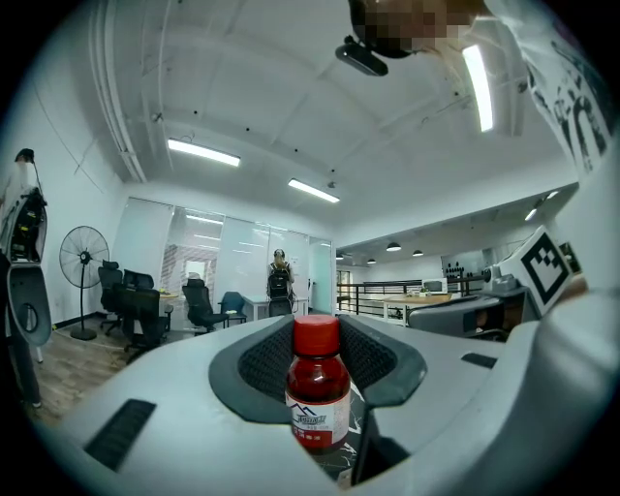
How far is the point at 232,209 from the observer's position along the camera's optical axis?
2974 millimetres

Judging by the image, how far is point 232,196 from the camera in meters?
3.023

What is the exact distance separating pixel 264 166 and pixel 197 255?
95.65 inches

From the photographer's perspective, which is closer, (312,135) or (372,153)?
(312,135)

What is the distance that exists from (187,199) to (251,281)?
2228 mm

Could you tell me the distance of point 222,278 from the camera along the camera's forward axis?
2.625m

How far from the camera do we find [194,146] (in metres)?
1.550

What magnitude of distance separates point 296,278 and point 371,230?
7.584 ft

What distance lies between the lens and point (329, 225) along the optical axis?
4684mm

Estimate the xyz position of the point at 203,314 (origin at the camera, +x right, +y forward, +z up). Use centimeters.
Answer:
(-178.4, 194.5, -112.9)

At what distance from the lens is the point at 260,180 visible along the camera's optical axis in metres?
3.469

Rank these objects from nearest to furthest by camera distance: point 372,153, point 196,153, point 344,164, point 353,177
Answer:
point 196,153 < point 372,153 < point 344,164 < point 353,177

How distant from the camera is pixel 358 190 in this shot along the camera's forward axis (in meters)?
4.047

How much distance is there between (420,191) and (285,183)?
3.286 m

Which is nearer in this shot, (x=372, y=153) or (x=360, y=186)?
(x=372, y=153)

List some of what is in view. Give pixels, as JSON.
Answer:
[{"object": "bottle", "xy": [317, 393]}]

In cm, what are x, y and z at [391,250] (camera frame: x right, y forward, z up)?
(269.9, 461.4, -15.7)

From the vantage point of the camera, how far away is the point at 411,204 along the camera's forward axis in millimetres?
2847
